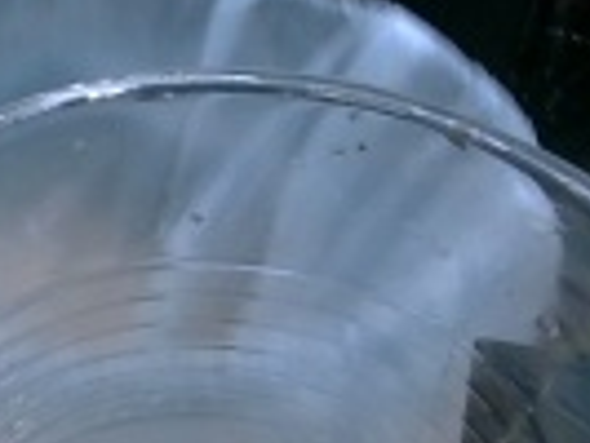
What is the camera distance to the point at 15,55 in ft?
1.189

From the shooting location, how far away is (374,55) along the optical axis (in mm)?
341

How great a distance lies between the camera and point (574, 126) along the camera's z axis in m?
2.181

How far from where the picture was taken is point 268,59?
36.8 cm

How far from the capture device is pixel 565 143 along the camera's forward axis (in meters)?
2.183

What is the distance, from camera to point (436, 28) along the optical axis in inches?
69.90

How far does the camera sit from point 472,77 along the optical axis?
32.7 cm

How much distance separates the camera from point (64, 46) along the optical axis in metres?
0.369

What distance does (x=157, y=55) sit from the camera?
37.7 centimetres
